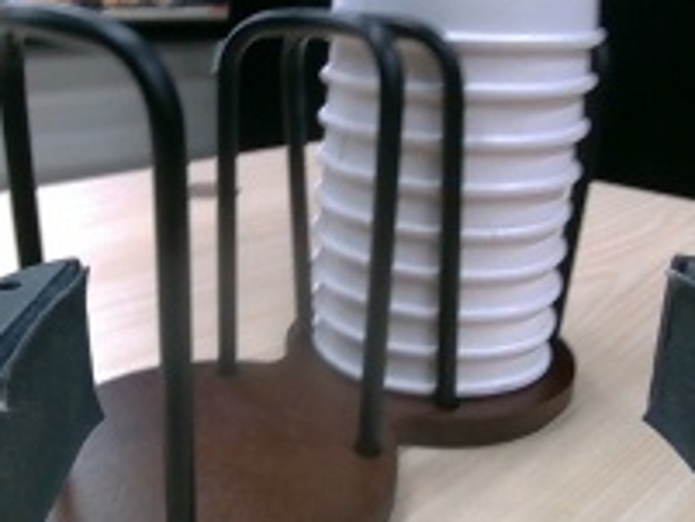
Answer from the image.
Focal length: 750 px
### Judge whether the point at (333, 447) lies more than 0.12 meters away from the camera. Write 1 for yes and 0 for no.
1

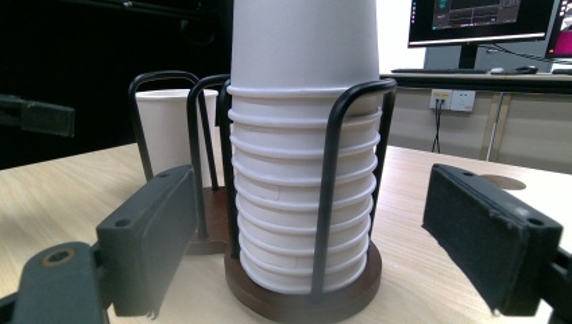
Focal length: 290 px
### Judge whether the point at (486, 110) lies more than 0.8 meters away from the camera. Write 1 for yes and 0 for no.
1

